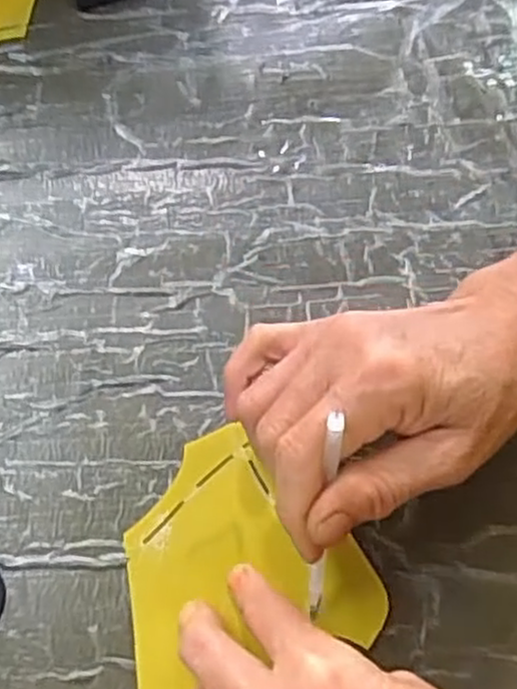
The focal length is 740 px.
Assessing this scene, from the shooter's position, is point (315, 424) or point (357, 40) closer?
point (315, 424)

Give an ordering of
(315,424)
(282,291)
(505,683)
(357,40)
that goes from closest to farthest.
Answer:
1. (315,424)
2. (505,683)
3. (282,291)
4. (357,40)

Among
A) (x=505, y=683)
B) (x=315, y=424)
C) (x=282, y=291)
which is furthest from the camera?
(x=282, y=291)

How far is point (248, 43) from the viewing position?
1.371 ft

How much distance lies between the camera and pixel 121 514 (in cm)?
32.6

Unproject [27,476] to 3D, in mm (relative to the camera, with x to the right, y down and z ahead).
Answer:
(-106, 60, 331)

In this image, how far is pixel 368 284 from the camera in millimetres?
368

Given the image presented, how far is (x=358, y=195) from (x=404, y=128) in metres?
0.048

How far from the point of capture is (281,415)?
0.272 m

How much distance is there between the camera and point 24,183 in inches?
15.17

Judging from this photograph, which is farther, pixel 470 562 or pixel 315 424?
pixel 470 562

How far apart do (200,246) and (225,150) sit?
0.195ft

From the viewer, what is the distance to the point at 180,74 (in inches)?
16.09

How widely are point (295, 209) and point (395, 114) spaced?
0.079m

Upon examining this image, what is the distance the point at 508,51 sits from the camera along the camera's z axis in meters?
0.416

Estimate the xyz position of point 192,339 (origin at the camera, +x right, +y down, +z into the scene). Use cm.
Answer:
(-3.2, -0.2, 35.7)

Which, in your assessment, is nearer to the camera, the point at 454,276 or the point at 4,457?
the point at 4,457

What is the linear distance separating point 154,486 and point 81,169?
0.175 m

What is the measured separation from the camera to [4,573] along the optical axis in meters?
0.315

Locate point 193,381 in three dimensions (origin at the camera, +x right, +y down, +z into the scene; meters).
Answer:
(-0.031, 0.017, 0.350)

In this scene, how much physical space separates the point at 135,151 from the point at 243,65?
0.263 ft

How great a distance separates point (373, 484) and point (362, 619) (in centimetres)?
8.4

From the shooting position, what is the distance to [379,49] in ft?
1.360
